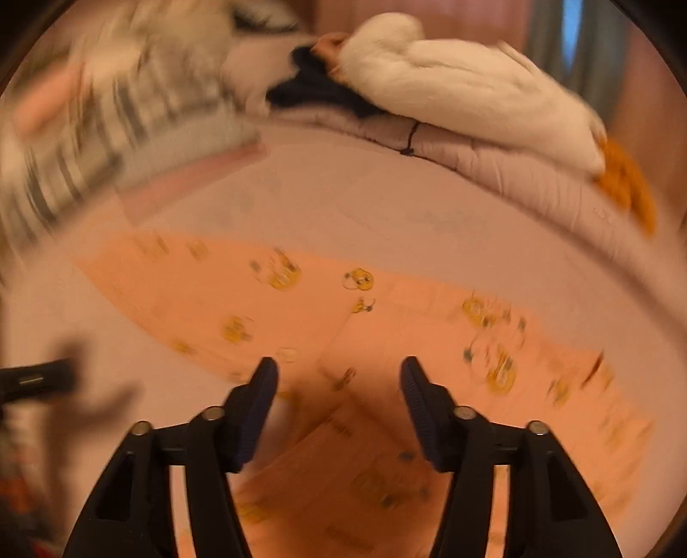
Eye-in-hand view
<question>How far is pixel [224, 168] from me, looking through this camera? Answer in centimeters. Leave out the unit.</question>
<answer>31.6</answer>
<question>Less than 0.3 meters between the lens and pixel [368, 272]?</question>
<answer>Yes.</answer>
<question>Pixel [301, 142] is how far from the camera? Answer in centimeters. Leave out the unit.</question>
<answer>41.8</answer>
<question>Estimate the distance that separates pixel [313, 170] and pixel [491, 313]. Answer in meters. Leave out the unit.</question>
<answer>0.296</answer>
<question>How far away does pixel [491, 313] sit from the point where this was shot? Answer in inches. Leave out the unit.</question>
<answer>8.2</answer>
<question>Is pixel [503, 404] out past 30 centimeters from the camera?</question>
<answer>No.</answer>
